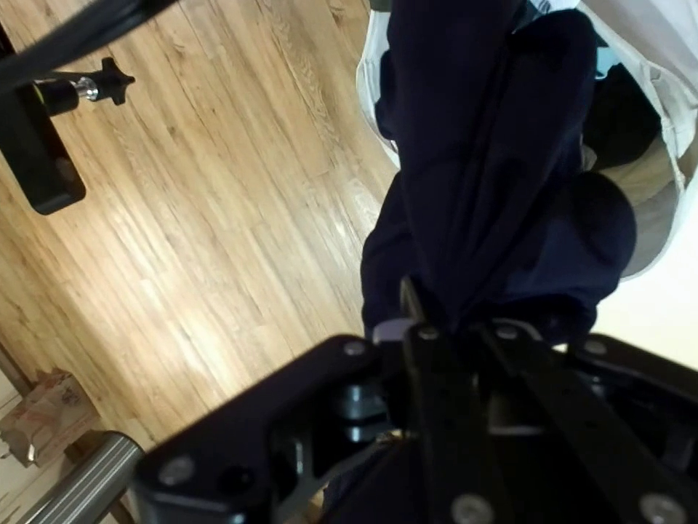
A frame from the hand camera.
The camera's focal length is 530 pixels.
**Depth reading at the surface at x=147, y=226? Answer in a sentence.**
The surface at x=147, y=226 sits about 1.99 m away.

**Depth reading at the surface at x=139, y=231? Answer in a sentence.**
The surface at x=139, y=231 sits about 2.01 m away.

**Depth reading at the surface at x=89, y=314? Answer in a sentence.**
The surface at x=89, y=314 sits about 2.34 m away.

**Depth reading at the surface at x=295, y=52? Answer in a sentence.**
The surface at x=295, y=52 sits about 1.49 m away.

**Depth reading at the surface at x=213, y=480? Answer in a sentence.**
The surface at x=213, y=480 sits about 0.08 m away.

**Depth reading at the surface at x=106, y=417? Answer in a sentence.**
The surface at x=106, y=417 sits about 2.67 m away.

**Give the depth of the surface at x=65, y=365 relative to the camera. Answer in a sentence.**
It's about 2.58 m away.

